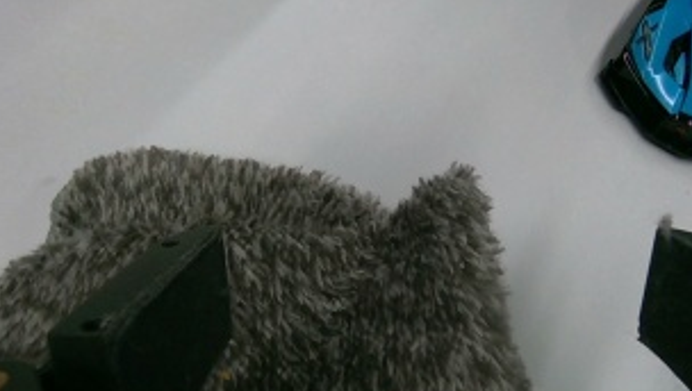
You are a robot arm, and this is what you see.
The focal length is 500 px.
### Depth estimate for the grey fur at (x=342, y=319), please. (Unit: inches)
around 4.8 inches

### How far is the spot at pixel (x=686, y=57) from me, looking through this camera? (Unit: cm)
around 16.2 centimetres

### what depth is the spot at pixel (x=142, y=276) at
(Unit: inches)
around 3.1 inches

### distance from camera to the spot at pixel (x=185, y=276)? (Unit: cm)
around 8.1 centimetres

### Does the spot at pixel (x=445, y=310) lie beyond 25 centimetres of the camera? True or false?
false

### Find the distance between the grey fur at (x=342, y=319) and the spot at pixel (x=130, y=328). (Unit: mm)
around 63 millimetres

